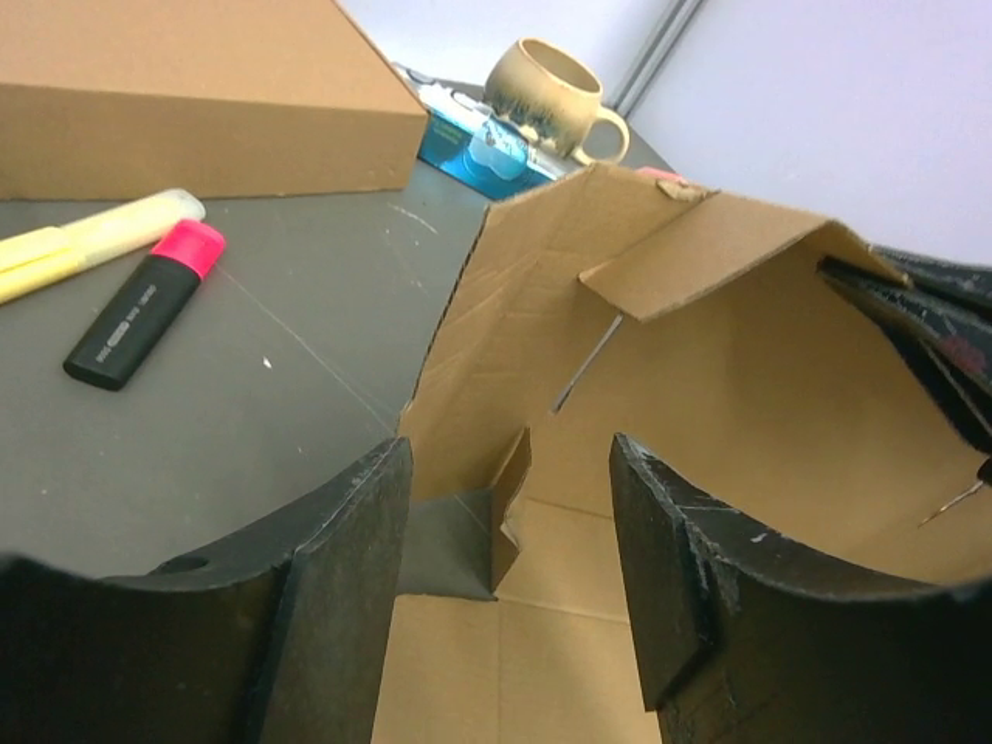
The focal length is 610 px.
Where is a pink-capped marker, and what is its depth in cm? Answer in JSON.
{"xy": [149, 301], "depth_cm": 27.6}
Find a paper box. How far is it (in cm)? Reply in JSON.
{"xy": [132, 96], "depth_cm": 29.0}
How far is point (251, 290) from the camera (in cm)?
32.6
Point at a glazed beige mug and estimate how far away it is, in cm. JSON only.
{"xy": [538, 89], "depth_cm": 49.7}
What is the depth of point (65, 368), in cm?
24.8
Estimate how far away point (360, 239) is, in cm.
39.4
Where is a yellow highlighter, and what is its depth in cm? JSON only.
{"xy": [42, 256], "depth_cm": 26.5}
